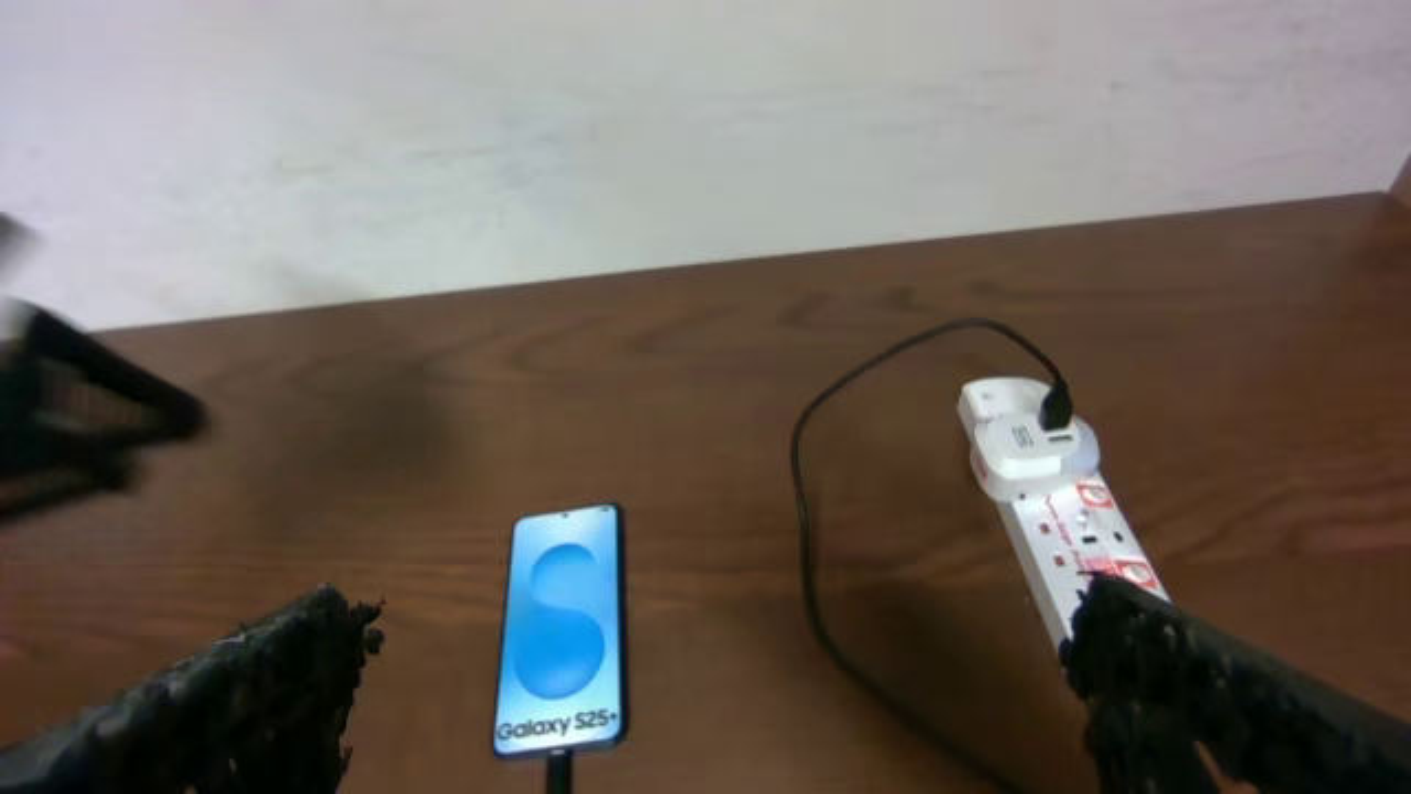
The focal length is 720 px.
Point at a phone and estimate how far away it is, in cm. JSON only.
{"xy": [561, 704], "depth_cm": 40.4}
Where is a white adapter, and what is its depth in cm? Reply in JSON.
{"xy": [1030, 462], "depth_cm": 41.9}
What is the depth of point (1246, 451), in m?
0.474
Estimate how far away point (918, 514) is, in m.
0.471
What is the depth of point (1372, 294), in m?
0.560
